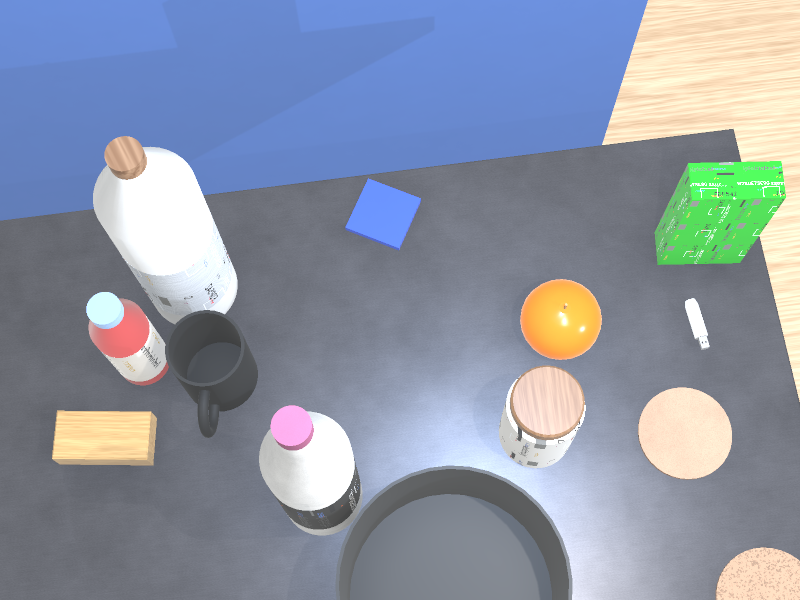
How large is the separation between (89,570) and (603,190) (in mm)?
635

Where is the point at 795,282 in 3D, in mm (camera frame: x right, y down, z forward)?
(725, -32, 2231)

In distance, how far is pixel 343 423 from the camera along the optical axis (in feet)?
3.902

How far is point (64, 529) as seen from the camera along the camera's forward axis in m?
1.161

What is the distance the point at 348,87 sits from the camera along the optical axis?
172.1 centimetres

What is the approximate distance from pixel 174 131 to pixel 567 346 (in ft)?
2.771

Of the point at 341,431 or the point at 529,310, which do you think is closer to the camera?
the point at 341,431

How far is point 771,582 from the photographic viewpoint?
3.708 feet

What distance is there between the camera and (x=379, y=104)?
5.844ft

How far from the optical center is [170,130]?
177.3 centimetres

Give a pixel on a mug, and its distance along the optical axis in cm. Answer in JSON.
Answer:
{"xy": [208, 360], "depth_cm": 120.8}

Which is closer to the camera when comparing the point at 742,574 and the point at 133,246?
the point at 133,246

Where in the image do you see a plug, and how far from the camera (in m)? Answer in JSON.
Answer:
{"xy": [697, 323], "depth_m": 1.203}

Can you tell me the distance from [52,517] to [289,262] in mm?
340

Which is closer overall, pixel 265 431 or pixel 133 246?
pixel 133 246

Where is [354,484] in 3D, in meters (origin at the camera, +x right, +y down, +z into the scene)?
(-0.039, 0.159, 1.050)

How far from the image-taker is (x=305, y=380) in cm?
120.4

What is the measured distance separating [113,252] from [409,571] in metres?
0.443

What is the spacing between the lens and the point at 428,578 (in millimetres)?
1137
